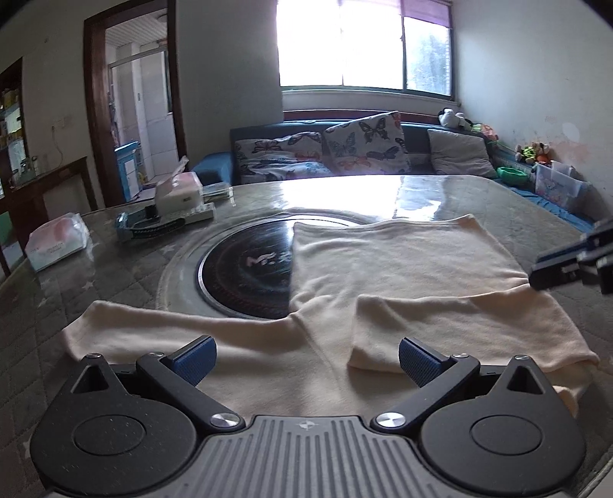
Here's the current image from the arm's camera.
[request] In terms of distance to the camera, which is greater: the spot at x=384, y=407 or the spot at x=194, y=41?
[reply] the spot at x=194, y=41
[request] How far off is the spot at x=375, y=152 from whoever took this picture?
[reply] 1.89 metres
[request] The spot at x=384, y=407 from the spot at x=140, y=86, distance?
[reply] 4.84 metres
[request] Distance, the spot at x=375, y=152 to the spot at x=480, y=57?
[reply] 1.90 metres
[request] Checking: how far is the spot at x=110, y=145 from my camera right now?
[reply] 1.87 metres
